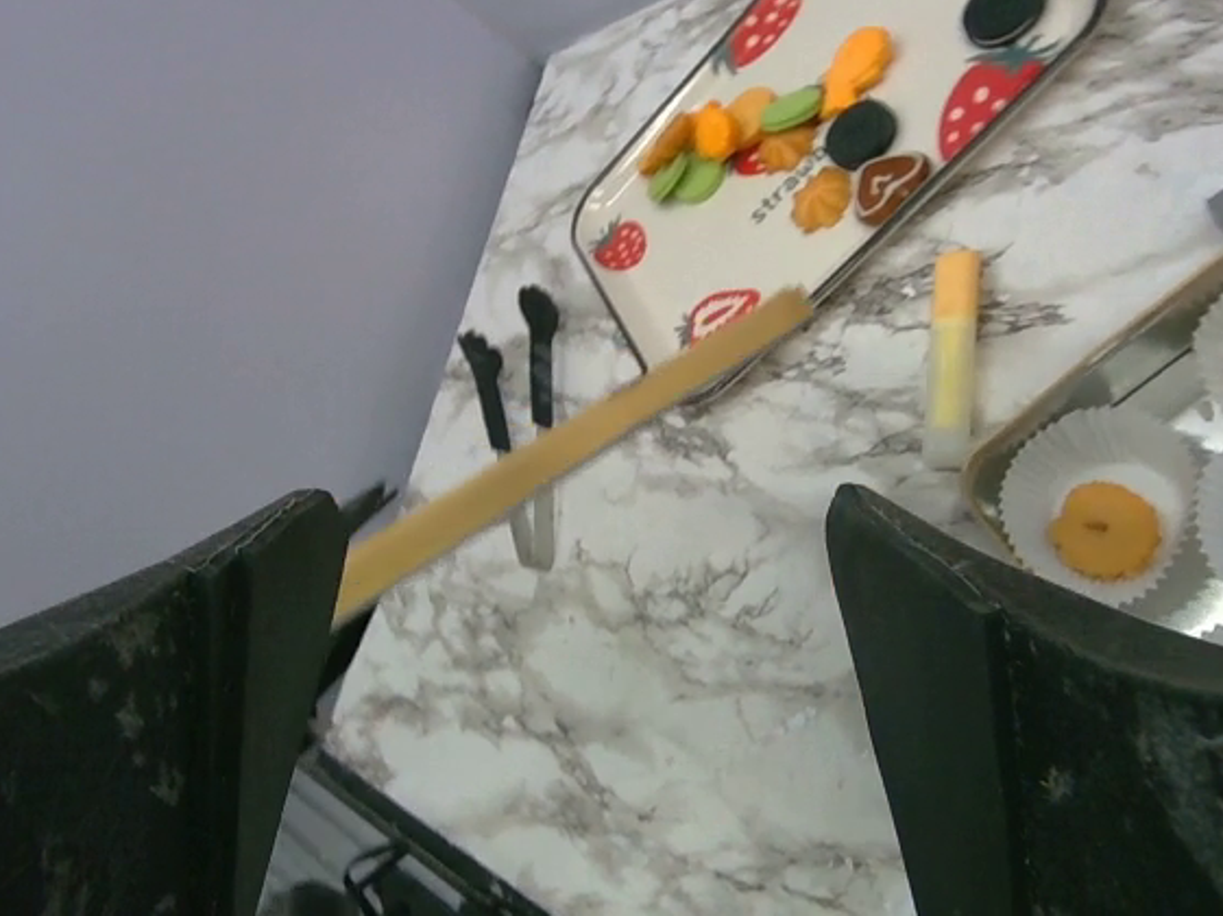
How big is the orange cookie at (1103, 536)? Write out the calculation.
True size ≈ 4.1 cm
Opposite edges: (1083, 574), (1130, 490)
Size in pixels = √((1130 - 1083)² + (574 - 490)²) = 96 px
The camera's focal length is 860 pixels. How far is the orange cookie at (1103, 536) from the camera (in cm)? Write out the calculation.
Depth = focal length × true size / size in pixels = 860 × 4.1 / 96 = 36.7 cm
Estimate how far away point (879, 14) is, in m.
0.58
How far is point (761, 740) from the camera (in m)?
0.45
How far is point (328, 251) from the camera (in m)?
0.78
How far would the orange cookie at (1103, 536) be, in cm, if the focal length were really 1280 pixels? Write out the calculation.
Depth = focal length × true size / size in pixels = 1280 × 4.1 / 96 = 54.7 cm
